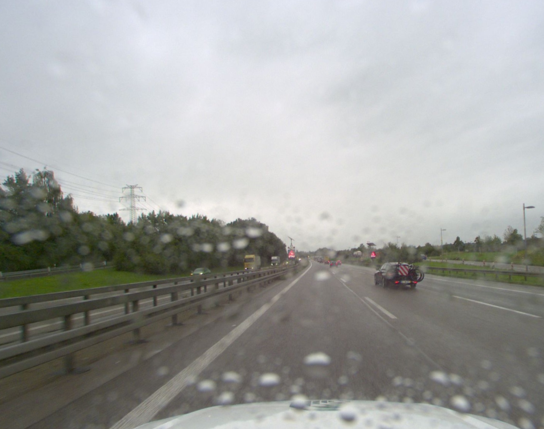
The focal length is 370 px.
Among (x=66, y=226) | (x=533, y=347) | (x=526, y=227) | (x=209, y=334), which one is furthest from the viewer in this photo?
(x=66, y=226)

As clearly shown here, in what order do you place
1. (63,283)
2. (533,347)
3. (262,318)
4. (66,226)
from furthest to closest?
(66,226)
(63,283)
(262,318)
(533,347)

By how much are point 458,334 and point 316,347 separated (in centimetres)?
304

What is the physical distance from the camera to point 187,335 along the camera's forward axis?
8143mm

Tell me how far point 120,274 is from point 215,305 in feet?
162

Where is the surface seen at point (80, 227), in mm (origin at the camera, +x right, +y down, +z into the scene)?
(-38350, 3012, 81403)

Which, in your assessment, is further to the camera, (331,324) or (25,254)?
(25,254)

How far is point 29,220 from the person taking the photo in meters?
64.4

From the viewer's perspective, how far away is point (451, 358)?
532 centimetres

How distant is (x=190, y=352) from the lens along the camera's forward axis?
21.2 feet

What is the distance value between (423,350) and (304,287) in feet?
53.2

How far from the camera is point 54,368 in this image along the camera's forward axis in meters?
5.82

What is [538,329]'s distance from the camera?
7288 mm

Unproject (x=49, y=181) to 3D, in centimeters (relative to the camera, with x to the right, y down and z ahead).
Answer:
(-4208, -570, 7884)

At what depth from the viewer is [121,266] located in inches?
2503

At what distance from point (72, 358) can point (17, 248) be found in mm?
64817

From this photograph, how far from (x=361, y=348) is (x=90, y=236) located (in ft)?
274

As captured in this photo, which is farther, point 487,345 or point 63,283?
point 63,283

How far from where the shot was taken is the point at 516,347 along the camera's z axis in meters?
5.72

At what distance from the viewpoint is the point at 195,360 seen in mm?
5848

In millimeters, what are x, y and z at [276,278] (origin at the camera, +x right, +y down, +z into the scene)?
(504, 5395, 31158)

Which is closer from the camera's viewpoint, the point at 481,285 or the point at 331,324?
the point at 331,324

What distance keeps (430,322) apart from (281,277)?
79.4 ft
